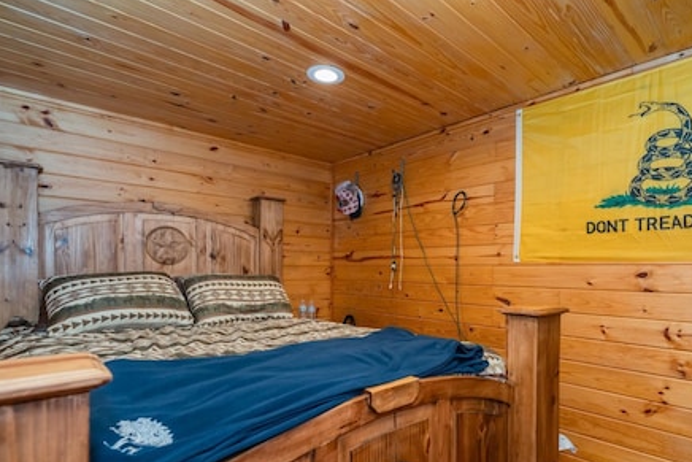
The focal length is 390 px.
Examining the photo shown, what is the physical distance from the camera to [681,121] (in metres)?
1.64

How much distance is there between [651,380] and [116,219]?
121 inches

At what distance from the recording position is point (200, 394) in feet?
3.10

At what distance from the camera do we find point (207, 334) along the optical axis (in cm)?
194

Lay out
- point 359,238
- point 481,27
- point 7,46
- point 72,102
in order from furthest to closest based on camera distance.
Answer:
point 359,238, point 72,102, point 7,46, point 481,27

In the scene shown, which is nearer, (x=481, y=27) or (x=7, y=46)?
(x=481, y=27)

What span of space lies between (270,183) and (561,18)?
7.52ft

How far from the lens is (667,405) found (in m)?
1.54

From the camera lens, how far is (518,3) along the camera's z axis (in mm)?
1480

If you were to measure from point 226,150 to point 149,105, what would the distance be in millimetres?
609

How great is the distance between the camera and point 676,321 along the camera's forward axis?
156cm

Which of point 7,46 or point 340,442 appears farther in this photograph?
point 7,46

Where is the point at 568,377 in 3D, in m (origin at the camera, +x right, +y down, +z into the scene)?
(1.20, 0.78, 1.89)

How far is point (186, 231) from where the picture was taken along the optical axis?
2.83m

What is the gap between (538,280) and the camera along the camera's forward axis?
2080 mm

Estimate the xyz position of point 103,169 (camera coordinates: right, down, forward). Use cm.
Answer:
(-143, -35, 264)

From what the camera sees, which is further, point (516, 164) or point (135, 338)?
point (516, 164)

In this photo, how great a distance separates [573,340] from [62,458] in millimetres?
2116

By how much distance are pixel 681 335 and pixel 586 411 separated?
1.98 ft

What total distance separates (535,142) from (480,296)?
0.96m

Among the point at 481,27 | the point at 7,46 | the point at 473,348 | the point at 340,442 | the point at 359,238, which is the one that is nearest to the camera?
the point at 340,442

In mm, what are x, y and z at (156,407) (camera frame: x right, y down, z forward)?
(-408, 393, 883)

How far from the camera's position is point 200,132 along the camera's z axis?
2.95 m
